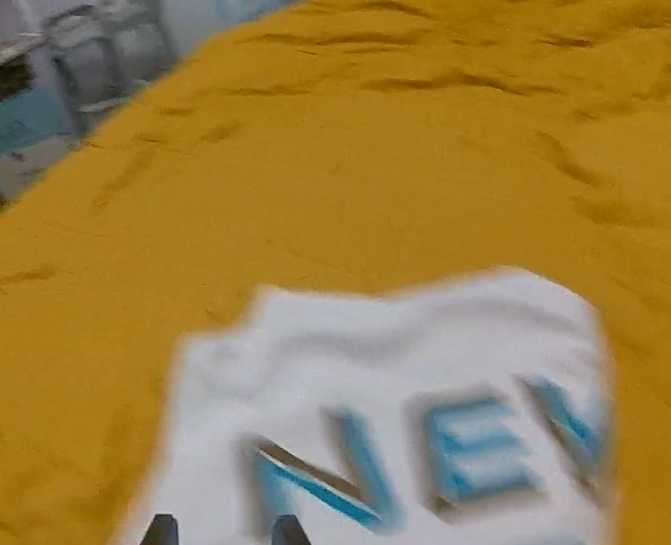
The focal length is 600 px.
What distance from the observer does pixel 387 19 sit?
121.5 centimetres

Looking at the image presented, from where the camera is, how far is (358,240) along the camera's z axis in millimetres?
550

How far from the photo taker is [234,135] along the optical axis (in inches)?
36.23

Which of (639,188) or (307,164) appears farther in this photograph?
(307,164)

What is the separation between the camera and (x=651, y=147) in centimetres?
60.2

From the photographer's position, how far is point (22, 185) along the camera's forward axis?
6.437 feet

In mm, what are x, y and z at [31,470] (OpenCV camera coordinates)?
(-216, 137, 368)

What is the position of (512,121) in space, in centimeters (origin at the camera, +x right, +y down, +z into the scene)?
(23.4, -20.2, 74.2)

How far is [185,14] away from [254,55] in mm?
1016

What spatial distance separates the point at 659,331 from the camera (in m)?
0.369

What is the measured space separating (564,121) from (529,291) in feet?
1.367

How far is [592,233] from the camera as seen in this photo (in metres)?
0.486

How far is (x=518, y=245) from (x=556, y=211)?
0.070 metres

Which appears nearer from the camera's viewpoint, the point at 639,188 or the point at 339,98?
the point at 639,188

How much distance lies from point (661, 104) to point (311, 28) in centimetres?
74.5

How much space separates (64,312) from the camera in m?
0.550

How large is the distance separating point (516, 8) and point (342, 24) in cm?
38.3

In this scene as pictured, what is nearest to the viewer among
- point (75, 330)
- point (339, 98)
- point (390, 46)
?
point (75, 330)

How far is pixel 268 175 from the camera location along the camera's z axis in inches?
28.85

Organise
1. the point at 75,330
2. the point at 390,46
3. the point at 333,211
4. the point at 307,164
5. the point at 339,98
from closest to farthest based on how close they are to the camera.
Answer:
the point at 75,330
the point at 333,211
the point at 307,164
the point at 339,98
the point at 390,46

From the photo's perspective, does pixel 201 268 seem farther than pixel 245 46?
No

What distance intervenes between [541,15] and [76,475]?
1205mm

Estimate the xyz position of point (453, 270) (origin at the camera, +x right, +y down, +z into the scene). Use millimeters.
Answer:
(96, -3, 479)
